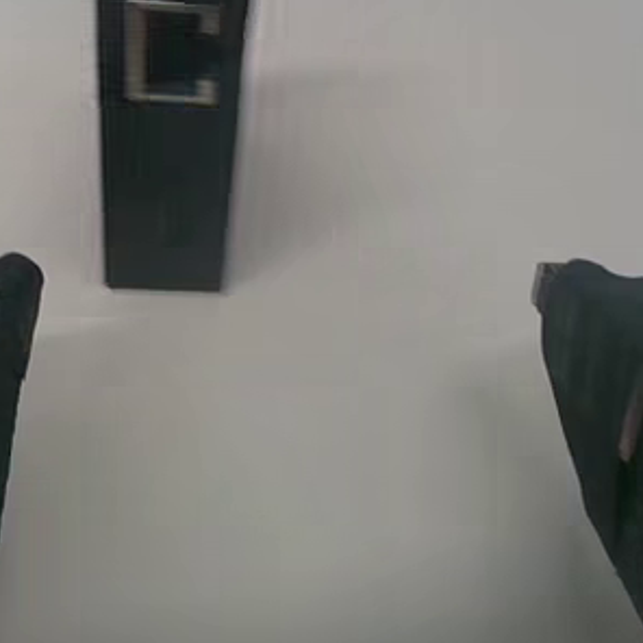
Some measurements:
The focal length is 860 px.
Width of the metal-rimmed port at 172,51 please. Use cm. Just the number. 1.2
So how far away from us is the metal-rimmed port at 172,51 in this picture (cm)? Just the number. 10.5
